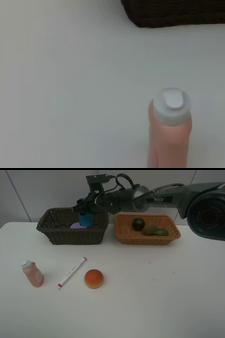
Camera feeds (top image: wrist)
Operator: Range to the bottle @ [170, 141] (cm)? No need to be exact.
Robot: Approximately 31 centimeters.
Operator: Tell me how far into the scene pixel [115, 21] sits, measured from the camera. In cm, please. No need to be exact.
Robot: About 56 centimeters.
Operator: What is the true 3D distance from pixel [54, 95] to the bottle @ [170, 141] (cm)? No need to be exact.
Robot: Close to 21 centimeters.
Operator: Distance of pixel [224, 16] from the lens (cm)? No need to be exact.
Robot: 51 centimeters from the camera.
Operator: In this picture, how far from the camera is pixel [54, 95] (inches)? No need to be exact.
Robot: The camera is 19 inches from pixel [54, 95].
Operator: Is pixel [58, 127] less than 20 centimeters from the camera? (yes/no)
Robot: No.
